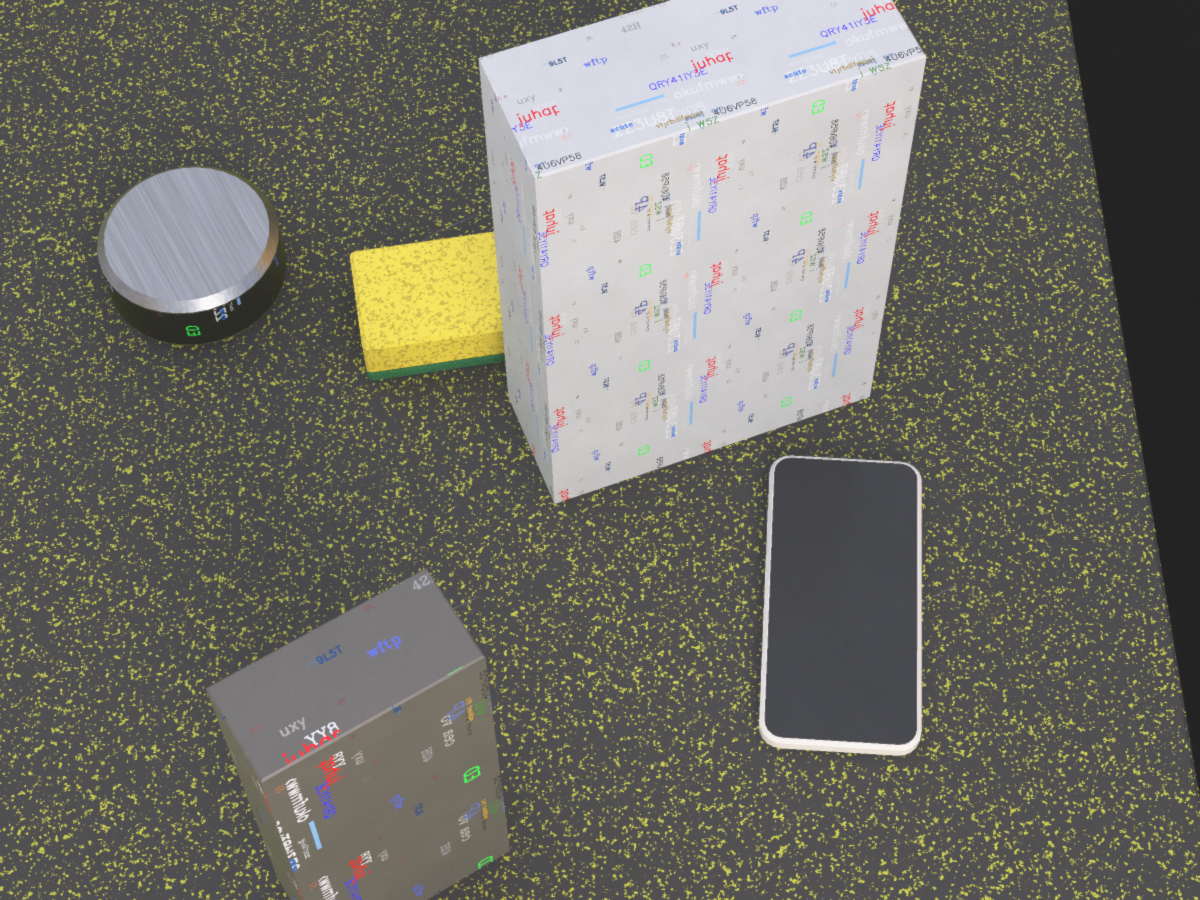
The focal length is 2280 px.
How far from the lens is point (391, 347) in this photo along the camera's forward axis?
1042 mm

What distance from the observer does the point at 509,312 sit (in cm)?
97.6

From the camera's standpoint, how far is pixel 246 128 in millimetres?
1142

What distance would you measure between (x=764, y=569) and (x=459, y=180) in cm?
25.9

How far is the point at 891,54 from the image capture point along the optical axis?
0.851m

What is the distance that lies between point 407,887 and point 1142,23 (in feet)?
3.650

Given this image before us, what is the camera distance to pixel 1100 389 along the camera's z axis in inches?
41.59

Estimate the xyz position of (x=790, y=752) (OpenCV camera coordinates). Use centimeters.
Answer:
(8.1, 12.8, 96.5)

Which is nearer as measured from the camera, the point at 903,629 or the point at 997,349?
the point at 903,629

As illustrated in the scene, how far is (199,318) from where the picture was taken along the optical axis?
3.452ft

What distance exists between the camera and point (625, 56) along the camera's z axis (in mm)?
852

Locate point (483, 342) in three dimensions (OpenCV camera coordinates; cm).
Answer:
(-5.4, -4.9, 105.1)

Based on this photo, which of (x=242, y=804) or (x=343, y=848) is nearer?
(x=343, y=848)

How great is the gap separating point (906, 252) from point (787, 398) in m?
0.119

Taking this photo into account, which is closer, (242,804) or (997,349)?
(242,804)

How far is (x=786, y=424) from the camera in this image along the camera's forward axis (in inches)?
41.23

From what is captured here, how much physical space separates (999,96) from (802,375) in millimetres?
224
